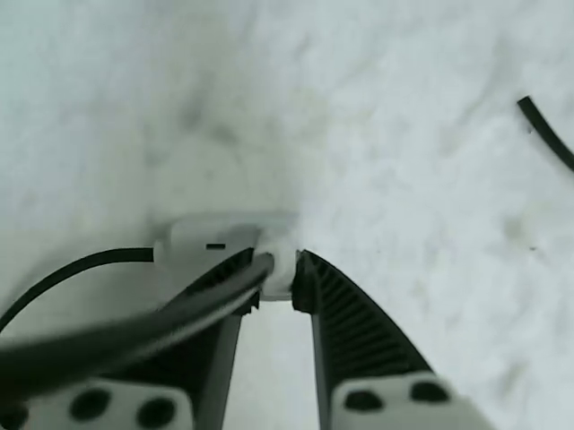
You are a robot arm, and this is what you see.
The distance between the lens and point (456,68) is 5.5 inches.
Of the pair point (271,417) and point (355,64), the one farther out is point (271,417).
Measured from the camera, point (149,31) is 5.6 inches away.
The distance between the camera and point (163,390) comes out to 3.0 inches.
Seen from the camera, point (29,301) lies at a depth of 6.3 inches.
Point (186,268) appears at a camera distance of 6.0 inches.
The distance of point (149,31) from point (456,68) is about 4.2 inches.
A string stretched from point (29,301) to point (163,390) would measure 4.6 inches.
